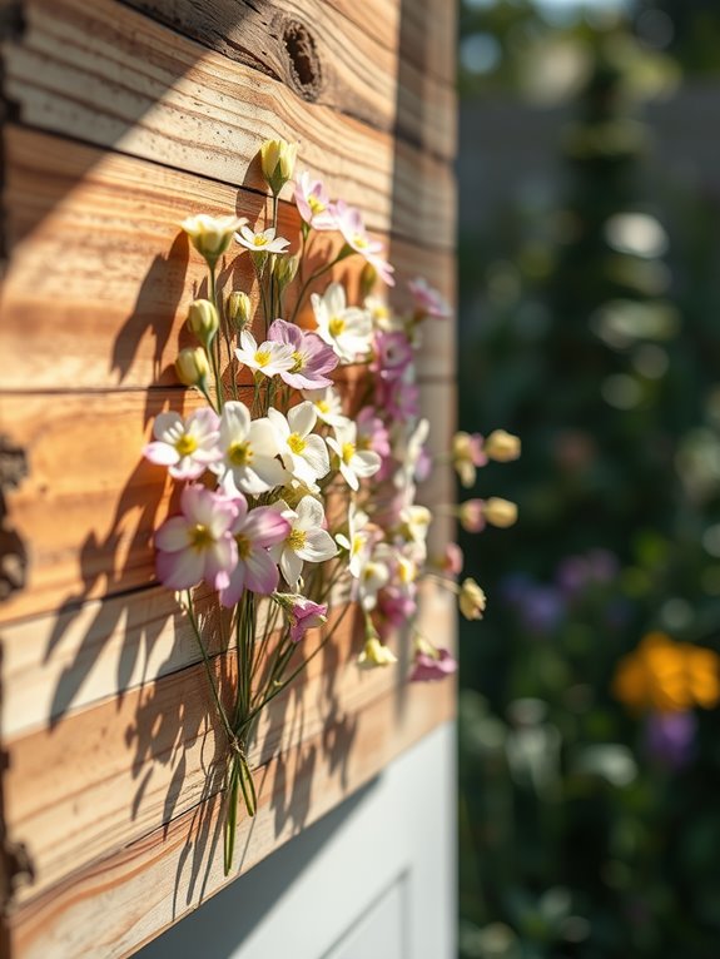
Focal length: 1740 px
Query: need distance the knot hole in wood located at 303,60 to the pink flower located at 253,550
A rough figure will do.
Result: ~24 cm.
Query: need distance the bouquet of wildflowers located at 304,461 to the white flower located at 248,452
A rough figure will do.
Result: ~4 cm.
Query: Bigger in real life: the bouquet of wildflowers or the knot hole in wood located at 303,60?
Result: The bouquet of wildflowers.
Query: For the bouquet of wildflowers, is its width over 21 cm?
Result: No.
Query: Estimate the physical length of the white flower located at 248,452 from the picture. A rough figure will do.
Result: ~4 cm.
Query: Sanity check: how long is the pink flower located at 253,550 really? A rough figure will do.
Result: ~4 cm.
